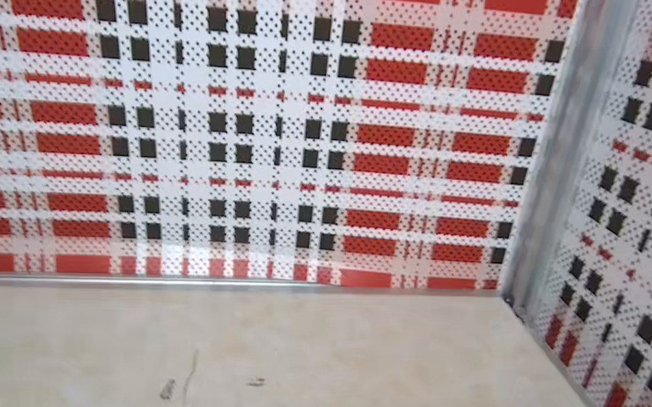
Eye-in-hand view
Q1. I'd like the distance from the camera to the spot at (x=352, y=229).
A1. 58.7 cm

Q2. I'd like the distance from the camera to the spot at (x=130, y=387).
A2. 37.8 cm

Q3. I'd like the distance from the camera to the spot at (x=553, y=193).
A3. 55.5 cm

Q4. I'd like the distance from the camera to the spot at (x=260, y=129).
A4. 53.1 cm

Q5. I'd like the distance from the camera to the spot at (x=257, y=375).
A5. 40.8 cm

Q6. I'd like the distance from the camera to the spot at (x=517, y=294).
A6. 60.0 cm

